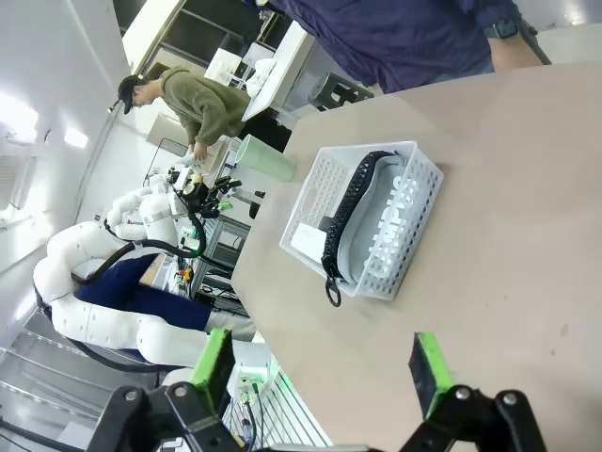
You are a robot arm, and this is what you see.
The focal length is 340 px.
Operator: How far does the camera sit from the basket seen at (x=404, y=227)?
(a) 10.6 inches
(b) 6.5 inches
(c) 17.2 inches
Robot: (c)
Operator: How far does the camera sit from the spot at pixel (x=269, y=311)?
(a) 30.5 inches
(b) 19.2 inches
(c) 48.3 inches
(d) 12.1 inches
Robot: (a)
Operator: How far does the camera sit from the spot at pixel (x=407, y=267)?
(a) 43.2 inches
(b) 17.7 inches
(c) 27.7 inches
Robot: (b)
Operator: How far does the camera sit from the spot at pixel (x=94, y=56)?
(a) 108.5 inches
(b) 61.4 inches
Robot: (a)
